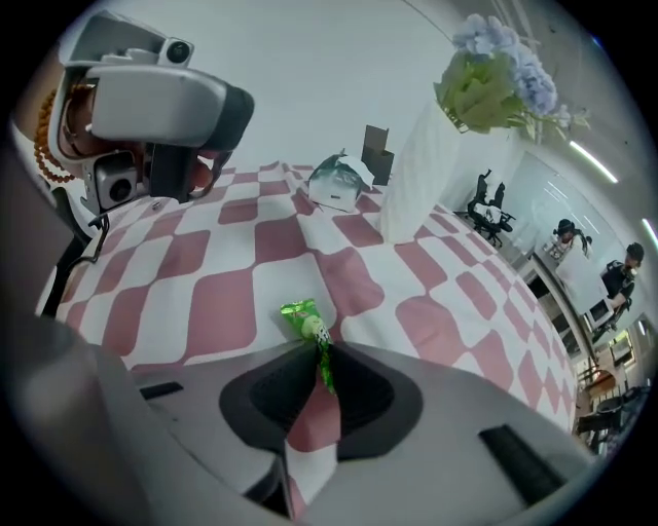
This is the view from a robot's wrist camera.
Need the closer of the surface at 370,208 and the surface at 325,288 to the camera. The surface at 325,288
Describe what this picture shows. A gripper holds a small green wrapper over a table with a pink-and-white checked cloth, with a vase of flowers, a small box and another gripper device nearby, and people in the background.
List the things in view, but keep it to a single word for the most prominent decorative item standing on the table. Vase
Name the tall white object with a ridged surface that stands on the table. A vase of flowers
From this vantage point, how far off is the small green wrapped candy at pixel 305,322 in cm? 11.7 centimetres
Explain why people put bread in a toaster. People toast bread to make it warm, crisp and browned.
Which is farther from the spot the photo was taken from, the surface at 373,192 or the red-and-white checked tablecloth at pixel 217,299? The surface at 373,192
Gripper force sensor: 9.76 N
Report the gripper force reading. The gripper force reading is 9.76 N.
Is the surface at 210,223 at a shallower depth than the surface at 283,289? No
